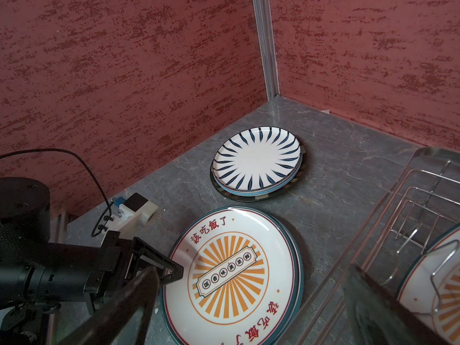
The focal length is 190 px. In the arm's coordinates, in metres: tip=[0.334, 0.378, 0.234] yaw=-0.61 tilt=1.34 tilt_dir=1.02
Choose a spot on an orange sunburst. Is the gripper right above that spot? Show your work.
Orange sunburst: at (231, 269)
Where the gripper would land: below the image
Offset right in the image ≈ -0.069 m
Offset up in the image ≈ 0.096 m
Image right, in the arm's axes = (cos(yaw), sin(yaw)) = (cos(-0.61), sin(-0.61)) = (0.820, -0.573)
Image up, in the arm's axes = (-sin(yaw), cos(yaw)) = (0.573, 0.820)
Move = offset right · image right + offset up · image up = -0.069 · (0.820, -0.573) + 0.096 · (0.573, 0.820) = (-0.002, 0.118) m
Goal = tip + move = (0.334, 0.378) + (-0.002, 0.118) = (0.332, 0.496) m
Length of the move = √((-0.002)² + 0.118²) = 0.118 m
Lined up (within 0.02 m)? 0.118 ≥ 0.02, so no
